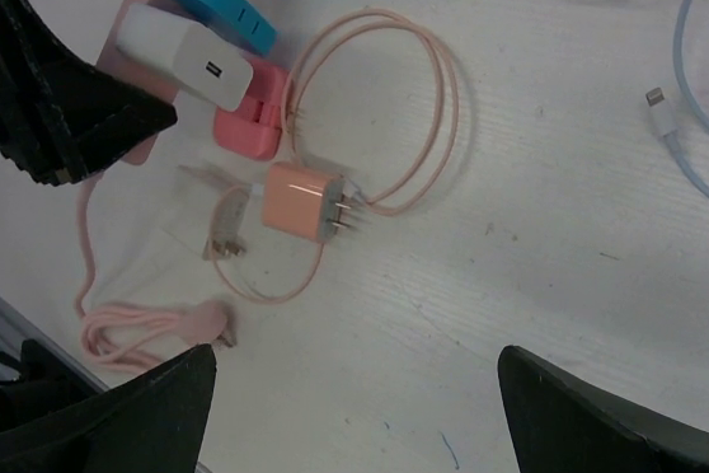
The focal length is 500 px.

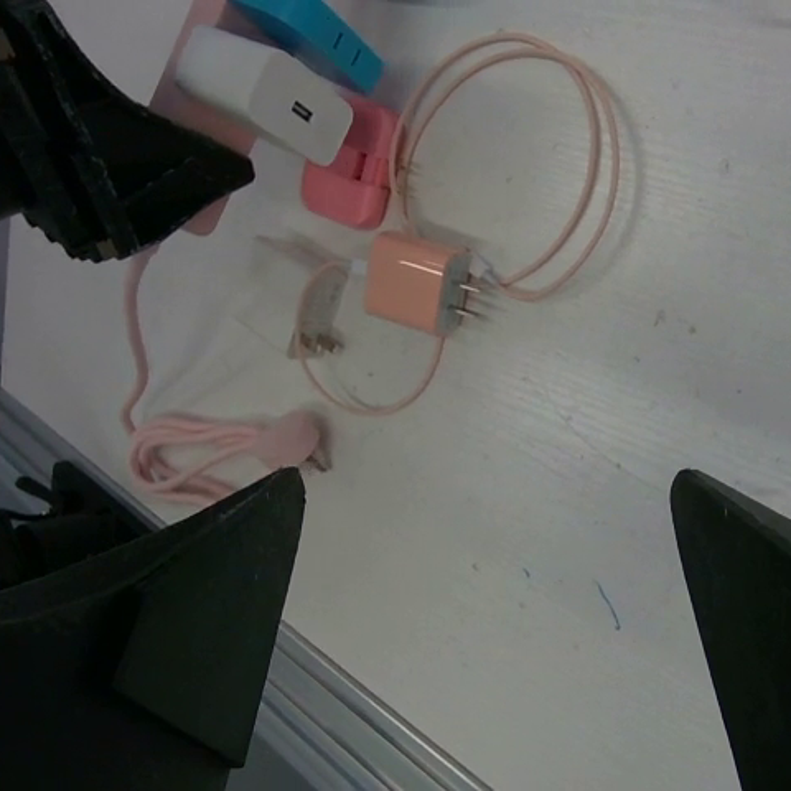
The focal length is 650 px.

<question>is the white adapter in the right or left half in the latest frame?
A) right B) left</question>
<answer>B)</answer>
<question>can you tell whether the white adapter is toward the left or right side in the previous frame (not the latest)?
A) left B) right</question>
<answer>A)</answer>
